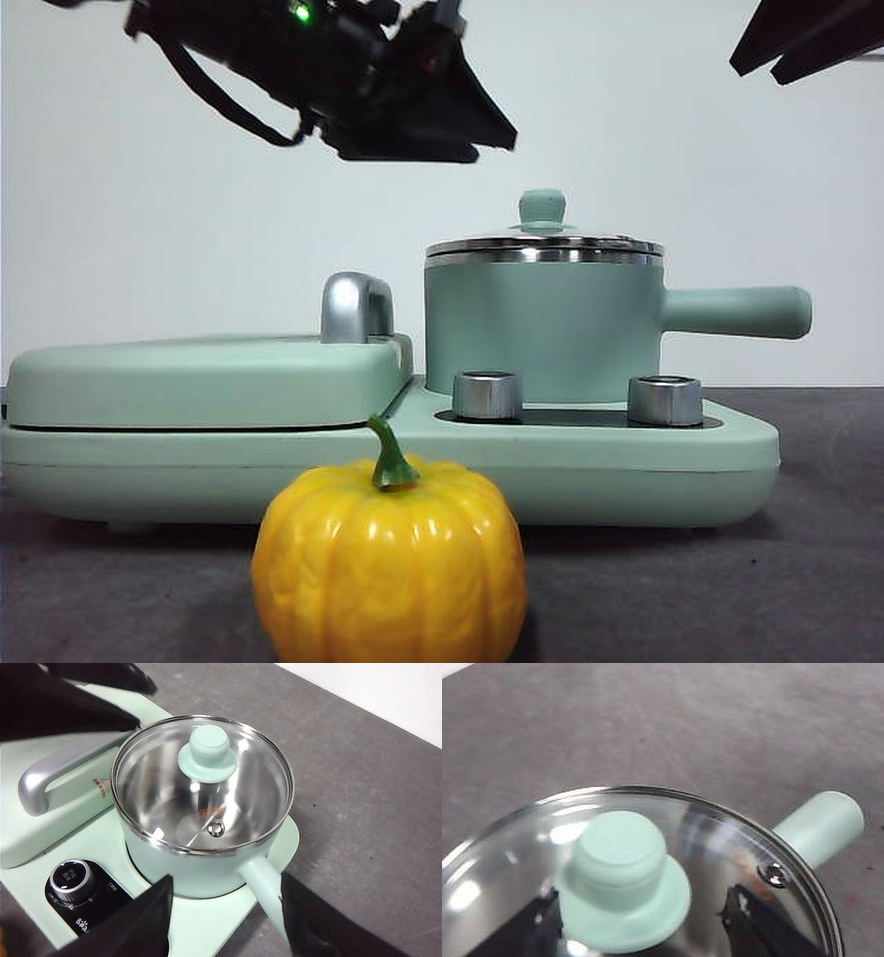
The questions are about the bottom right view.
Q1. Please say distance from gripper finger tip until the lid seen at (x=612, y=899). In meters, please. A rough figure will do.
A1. roughly 0.05 meters

